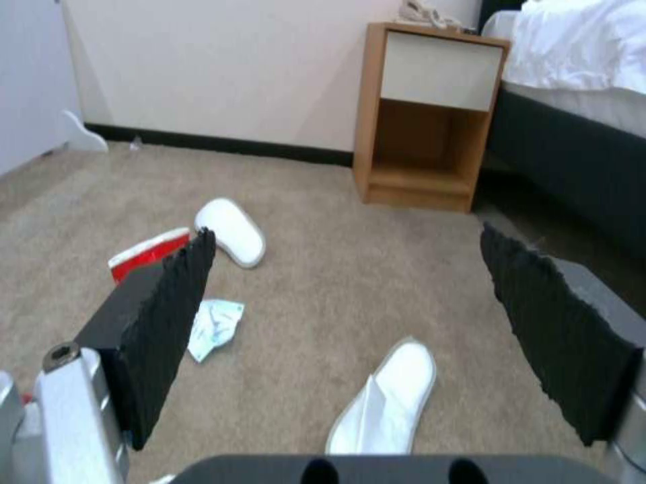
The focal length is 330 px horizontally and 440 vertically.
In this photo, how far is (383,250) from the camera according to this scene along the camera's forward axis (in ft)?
3.059

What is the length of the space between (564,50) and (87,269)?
118.7 cm

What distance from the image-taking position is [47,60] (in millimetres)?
1123

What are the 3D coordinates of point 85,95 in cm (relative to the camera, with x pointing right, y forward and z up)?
(-94.7, 129.0, 43.7)

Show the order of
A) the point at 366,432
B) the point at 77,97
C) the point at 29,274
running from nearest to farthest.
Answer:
the point at 366,432, the point at 29,274, the point at 77,97

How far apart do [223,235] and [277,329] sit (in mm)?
281

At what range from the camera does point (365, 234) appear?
0.988 meters

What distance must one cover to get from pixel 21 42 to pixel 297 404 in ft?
4.017

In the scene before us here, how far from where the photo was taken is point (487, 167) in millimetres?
1424

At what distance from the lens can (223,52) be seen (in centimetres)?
126.1

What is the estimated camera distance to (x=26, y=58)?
3.412 ft

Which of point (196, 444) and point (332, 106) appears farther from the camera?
point (332, 106)

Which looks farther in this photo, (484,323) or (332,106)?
(332,106)

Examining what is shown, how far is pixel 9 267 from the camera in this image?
2.312ft

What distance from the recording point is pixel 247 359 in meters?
0.587

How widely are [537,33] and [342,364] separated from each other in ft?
2.845

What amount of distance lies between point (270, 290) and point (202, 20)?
0.917 m

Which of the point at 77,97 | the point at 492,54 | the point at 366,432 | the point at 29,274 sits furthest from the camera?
the point at 77,97

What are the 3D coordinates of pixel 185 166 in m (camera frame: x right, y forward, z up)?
(-0.520, 1.224, 0.213)

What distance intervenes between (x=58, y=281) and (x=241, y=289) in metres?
0.381

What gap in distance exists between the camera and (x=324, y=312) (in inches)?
27.94

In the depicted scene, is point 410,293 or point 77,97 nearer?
point 410,293

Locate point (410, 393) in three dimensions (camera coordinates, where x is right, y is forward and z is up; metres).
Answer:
(0.144, 0.536, -0.188)
